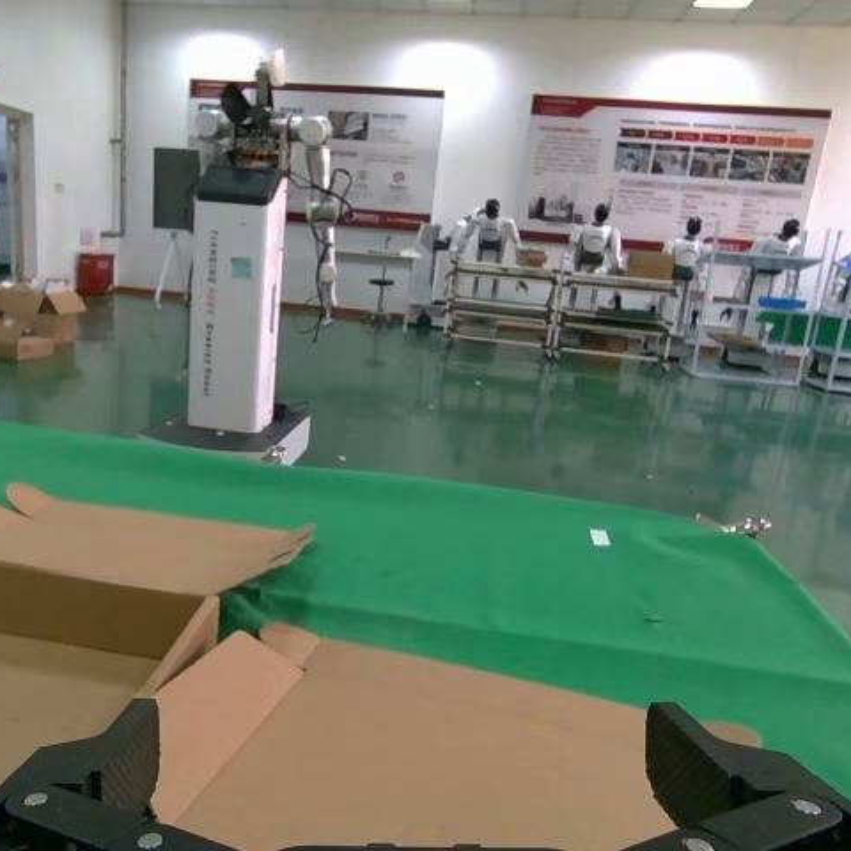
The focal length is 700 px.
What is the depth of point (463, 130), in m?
6.179
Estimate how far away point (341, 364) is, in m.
5.025
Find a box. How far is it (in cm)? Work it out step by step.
Position in the image: (648, 265)
Edges: (627, 262), (673, 268)
Size in pixels = √((673 - 627)² + (268 - 262)²) = 46 px
Actual size ≈ 35.5 cm
Distance from the camera = focal length · actual size / size in pixels = 700 · 35.5 / 46 = 540.2 cm
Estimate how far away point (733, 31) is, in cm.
567.3
